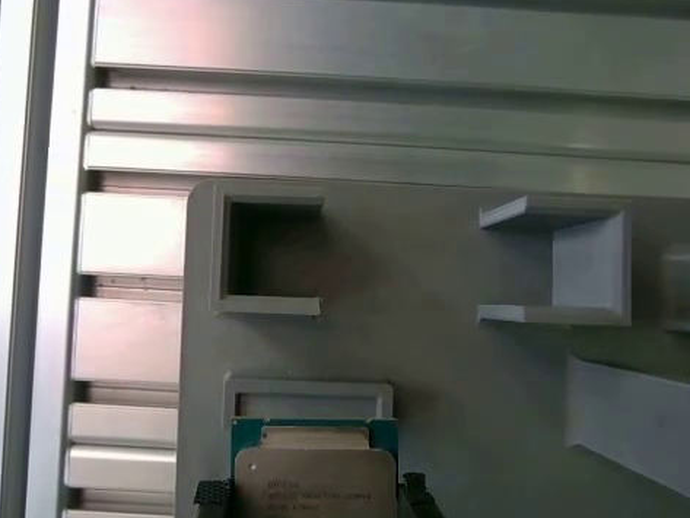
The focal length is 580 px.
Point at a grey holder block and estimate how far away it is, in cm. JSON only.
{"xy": [588, 231], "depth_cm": 18.9}
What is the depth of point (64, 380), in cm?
21.8
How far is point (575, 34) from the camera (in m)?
0.222
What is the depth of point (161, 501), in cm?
21.7
